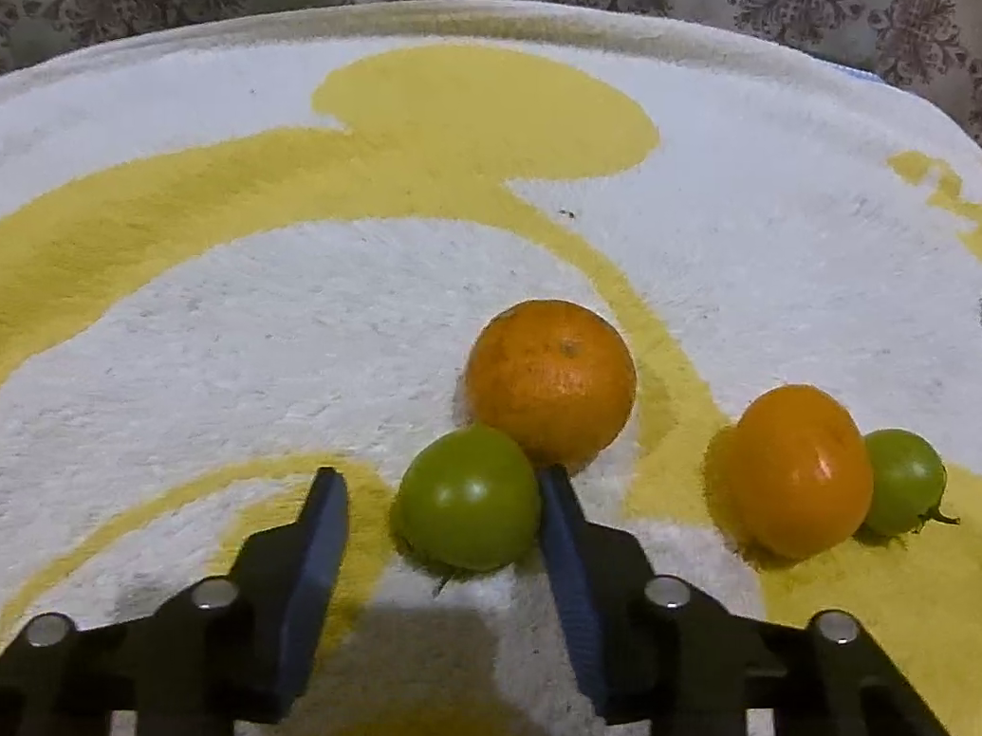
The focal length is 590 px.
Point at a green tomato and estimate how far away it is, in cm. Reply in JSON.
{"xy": [471, 501], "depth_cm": 10.7}
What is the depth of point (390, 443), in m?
0.138
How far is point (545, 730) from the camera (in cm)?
9.6
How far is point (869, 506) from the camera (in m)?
0.113
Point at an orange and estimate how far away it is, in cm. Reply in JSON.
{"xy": [549, 377], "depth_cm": 12.0}
